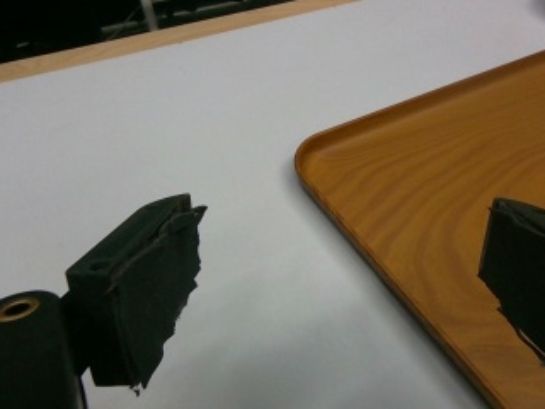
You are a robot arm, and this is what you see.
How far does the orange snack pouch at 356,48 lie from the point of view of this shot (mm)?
I don't see any orange snack pouch in this image.
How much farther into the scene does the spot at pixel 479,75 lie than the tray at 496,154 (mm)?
Around 58mm, I think.
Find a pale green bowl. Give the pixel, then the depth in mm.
I can't see the pale green bowl here.
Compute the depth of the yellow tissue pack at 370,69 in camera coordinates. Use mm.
I can't spot any yellow tissue pack.
